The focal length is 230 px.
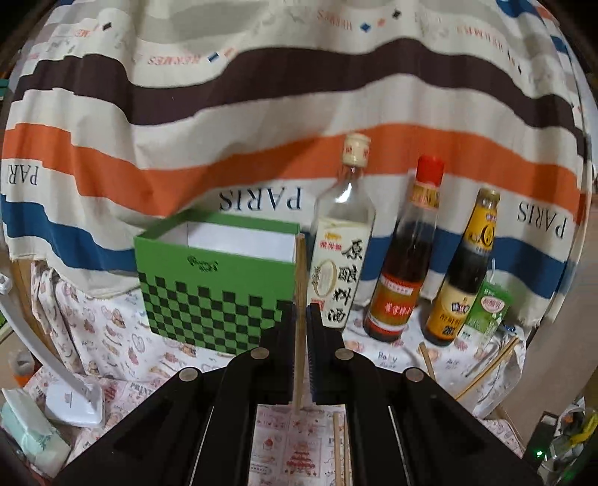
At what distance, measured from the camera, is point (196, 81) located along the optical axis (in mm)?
221

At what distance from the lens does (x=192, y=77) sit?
8.71 inches

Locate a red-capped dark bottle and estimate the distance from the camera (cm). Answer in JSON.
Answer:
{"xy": [407, 262], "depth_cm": 26.4}

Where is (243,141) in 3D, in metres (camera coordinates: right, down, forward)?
(-0.062, -0.123, 0.236)

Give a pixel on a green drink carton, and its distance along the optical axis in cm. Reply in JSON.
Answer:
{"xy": [488, 310], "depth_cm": 27.5}

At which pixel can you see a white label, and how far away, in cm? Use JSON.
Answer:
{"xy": [344, 247], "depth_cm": 25.1}

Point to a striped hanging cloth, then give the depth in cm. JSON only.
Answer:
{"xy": [262, 94], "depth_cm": 20.4}

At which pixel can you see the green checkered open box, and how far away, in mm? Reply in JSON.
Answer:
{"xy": [213, 292], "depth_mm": 213}

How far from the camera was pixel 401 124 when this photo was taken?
0.224 metres

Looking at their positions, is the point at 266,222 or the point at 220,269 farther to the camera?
the point at 266,222

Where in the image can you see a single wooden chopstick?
[300, 318]

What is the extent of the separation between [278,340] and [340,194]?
189 mm

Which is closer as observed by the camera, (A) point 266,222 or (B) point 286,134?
(B) point 286,134

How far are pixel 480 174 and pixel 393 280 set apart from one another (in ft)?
0.643

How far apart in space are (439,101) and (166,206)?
0.399 metres

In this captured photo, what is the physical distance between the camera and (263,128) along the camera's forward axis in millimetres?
236

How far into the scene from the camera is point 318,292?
272 mm

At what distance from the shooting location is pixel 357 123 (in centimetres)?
26.4

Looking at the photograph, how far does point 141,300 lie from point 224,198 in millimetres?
207

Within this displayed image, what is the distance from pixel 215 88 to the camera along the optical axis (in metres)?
0.191

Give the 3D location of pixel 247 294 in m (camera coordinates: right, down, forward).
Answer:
(-0.047, 0.042, 0.212)

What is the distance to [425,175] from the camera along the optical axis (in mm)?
235
